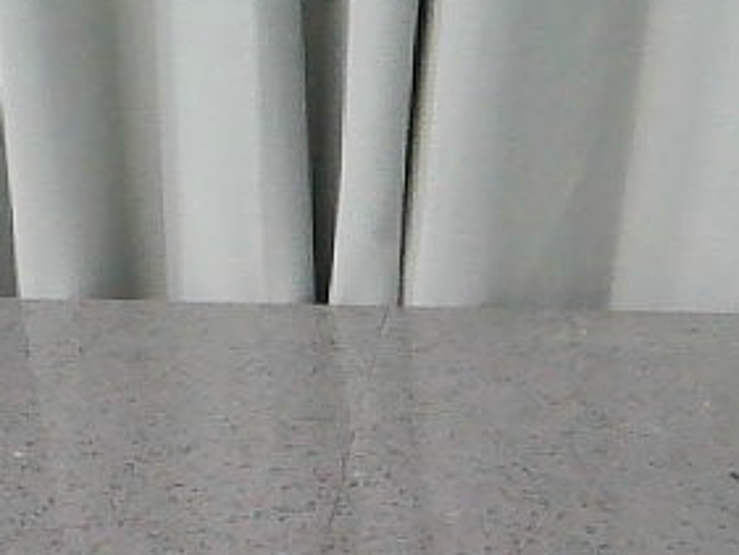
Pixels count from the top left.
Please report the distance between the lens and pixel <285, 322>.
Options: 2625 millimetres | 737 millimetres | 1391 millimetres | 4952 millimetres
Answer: 737 millimetres
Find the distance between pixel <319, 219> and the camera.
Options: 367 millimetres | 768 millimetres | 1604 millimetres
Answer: 768 millimetres
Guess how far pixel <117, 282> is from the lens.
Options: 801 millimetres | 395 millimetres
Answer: 801 millimetres
